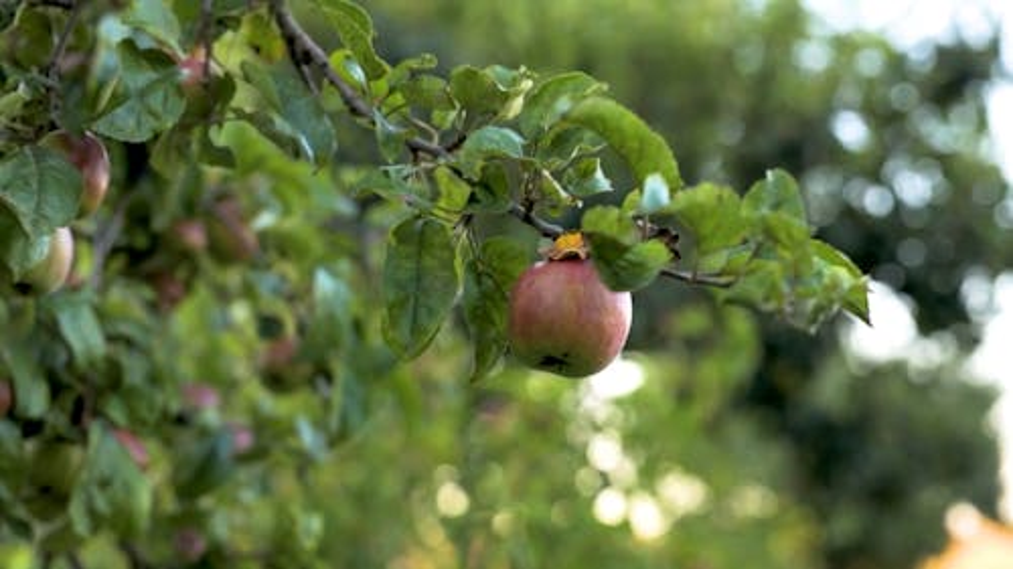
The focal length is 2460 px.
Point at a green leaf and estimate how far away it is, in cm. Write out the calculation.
Pixel: (418, 284)
Endpoints: (408, 357), (426, 219)
Span in pixels = √((426 - 408)² + (357 - 219)²) = 139 px
Actual span ≈ 7.8 cm
Depth = focal length × actual span / span in pixels = 2460 × 7.8 / 139 = 138.0 cm
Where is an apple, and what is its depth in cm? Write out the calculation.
Pixel: (568, 318)
Endpoints: (511, 296), (625, 341)
Span in pixels = √((625 - 511)² + (341 - 296)²) = 123 px
Actual span ≈ 6.6 cm
Depth = focal length × actual span / span in pixels = 2460 × 6.6 / 123 = 132.0 cm
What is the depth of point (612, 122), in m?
1.314
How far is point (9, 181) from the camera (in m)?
1.367
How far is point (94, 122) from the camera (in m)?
1.403
